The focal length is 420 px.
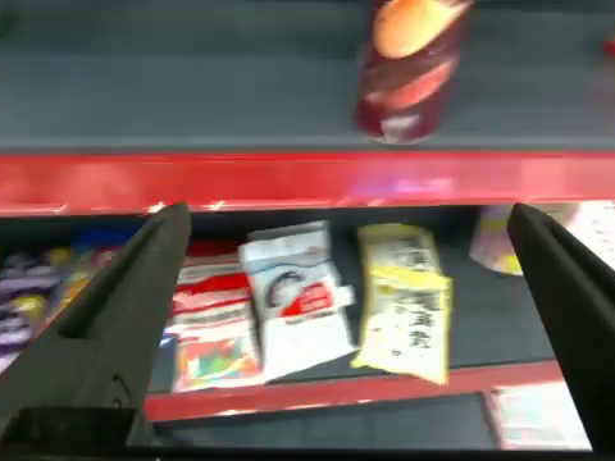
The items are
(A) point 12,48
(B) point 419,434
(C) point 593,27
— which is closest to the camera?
(A) point 12,48

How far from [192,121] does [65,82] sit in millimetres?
121

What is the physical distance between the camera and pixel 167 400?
0.589 meters

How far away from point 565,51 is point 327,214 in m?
0.444

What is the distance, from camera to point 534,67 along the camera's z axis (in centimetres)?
40.9

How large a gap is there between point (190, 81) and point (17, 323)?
508 mm

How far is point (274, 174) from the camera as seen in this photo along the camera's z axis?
0.973ft

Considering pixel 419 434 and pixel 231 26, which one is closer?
pixel 231 26

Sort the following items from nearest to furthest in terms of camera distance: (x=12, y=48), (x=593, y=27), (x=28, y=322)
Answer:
1. (x=12, y=48)
2. (x=593, y=27)
3. (x=28, y=322)

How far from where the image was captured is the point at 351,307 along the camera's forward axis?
68.7 cm

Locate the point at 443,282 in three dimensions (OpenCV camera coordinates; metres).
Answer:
(0.235, 0.090, 0.717)

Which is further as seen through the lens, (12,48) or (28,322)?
(28,322)

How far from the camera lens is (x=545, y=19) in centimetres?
52.4

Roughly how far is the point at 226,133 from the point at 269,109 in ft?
0.151

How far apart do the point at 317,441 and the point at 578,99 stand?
2.787 feet

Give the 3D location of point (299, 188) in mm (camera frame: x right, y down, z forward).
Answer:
(-6, -29, 302)

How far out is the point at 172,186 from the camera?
0.954 feet

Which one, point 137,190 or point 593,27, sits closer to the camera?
point 137,190

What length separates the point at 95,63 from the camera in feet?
1.207

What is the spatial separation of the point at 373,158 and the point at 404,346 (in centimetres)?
41.1

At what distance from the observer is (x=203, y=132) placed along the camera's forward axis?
0.983ft

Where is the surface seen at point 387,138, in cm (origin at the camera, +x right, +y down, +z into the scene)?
(5.8, -6.6, 30.4)

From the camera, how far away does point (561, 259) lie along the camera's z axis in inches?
3.85
